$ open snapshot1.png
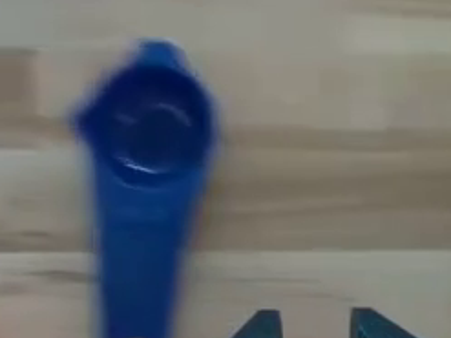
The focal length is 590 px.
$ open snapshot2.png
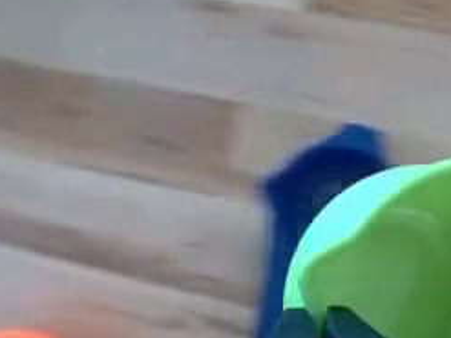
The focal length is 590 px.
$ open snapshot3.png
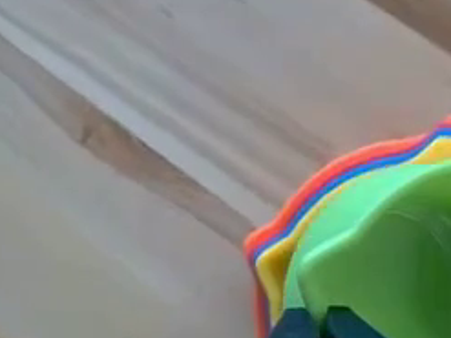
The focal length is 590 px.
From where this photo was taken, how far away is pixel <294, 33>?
Around 22.0 centimeters

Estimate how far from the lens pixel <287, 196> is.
Around 21.6 centimeters

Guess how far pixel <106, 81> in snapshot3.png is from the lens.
Around 23.9 centimeters

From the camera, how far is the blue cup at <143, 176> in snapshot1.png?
Around 24.8 centimeters

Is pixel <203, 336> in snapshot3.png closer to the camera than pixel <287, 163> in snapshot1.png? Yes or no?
Yes

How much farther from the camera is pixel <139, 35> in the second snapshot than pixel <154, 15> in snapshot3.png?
4.9 centimeters

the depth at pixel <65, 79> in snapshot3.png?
Around 24.4 centimeters

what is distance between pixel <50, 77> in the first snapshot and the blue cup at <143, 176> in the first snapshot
Around 6.4 centimeters

